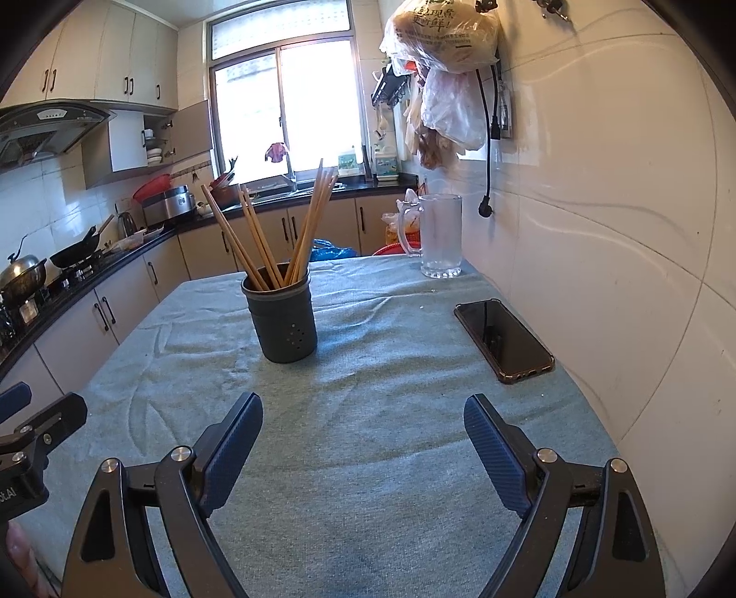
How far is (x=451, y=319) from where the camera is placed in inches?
15.42

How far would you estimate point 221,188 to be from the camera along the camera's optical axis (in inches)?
62.10

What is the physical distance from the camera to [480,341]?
332mm

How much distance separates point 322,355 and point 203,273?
5.115 feet

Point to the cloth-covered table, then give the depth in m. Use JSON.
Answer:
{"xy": [391, 437], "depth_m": 0.236}

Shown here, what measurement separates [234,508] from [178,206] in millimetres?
1769

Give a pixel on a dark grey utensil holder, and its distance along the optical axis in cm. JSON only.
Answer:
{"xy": [283, 318], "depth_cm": 30.6}

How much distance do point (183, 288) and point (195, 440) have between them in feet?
1.65

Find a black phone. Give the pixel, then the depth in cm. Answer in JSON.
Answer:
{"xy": [504, 341], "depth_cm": 32.2}

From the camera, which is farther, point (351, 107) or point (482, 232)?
point (351, 107)

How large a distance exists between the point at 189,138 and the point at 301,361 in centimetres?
221.4

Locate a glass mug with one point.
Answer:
(439, 235)

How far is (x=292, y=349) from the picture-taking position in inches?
12.98

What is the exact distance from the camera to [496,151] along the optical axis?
54.4 centimetres

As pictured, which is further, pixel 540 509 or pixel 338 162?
pixel 338 162

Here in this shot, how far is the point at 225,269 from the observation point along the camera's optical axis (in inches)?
60.93

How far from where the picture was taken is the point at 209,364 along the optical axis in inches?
13.49

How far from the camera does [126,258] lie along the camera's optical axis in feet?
3.15

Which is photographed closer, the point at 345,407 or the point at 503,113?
the point at 345,407

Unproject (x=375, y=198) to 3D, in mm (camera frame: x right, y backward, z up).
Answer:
(67, -1403, 633)

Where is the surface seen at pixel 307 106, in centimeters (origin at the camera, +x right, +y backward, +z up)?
(-40.2, -160.3, 153.3)
